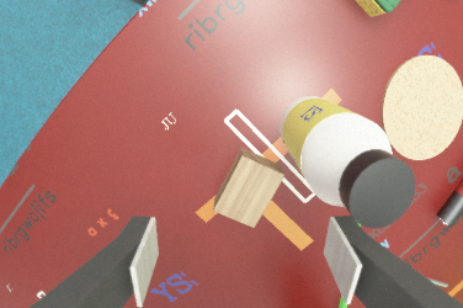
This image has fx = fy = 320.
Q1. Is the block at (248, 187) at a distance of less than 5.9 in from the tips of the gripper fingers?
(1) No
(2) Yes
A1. 2

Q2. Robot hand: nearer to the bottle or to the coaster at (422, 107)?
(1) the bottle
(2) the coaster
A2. 1

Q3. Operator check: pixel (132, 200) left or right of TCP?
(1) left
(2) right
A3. 1

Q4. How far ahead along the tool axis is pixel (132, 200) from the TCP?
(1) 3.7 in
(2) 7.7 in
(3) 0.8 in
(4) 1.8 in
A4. 1

